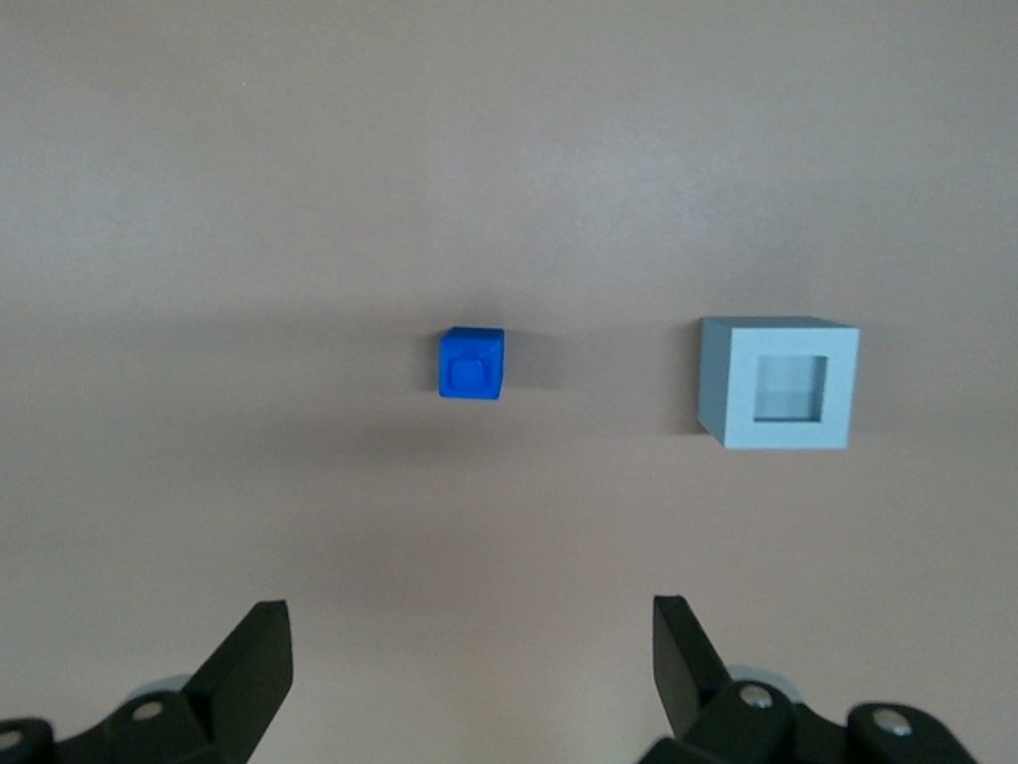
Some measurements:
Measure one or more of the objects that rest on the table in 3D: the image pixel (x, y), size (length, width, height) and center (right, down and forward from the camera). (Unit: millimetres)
- blue cube: [471, 360]; [48, 46, 77]; [-27, -18, 488] mm
- light blue box: [767, 382]; [97, 94, 80]; [202, -5, 478] mm

